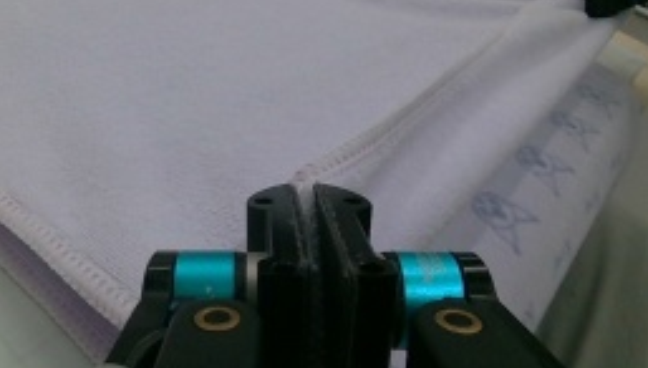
Q: I'd like the distance from the camera to the cloth seen at x=195, y=66. Measure in centimeters. Reply in plain English.
A: The cloth seen at x=195, y=66 lies at roughly 22.5 cm from the camera.
Q: From the camera, how far is point x=371, y=49? Measure in centimeters. Reply in plain English.
A: Relative to the camera, point x=371, y=49 sits at a depth of 28.8 cm.
Q: Along the viewing direction, how far away is point x=64, y=331? Measure in centimeters. Reply in plain English.
A: The depth of point x=64, y=331 is 12.4 cm.
Q: Estimate the camera's range to point x=518, y=207. Measure in centimeters. Reply in plain English.
A: From the lens, point x=518, y=207 is about 20.6 cm away.
Q: Find the distance between the cloth seen at x=195, y=66 and point x=371, y=49. Measure in centimeters. Reply in plain English.
A: Measured point to point, the cloth seen at x=195, y=66 and point x=371, y=49 are 10.1 cm apart.
Q: So how far away from us is point x=258, y=1 in this picture? Measure in centimeters. Reply in plain English.
A: Point x=258, y=1 sits 28.7 cm from the camera.
Q: Which is closer to where the photo was taken from, point x=397, y=74 or point x=361, y=270? Reply in plain English.
A: Out of point x=397, y=74 and point x=361, y=270, closest to the camera is point x=361, y=270.
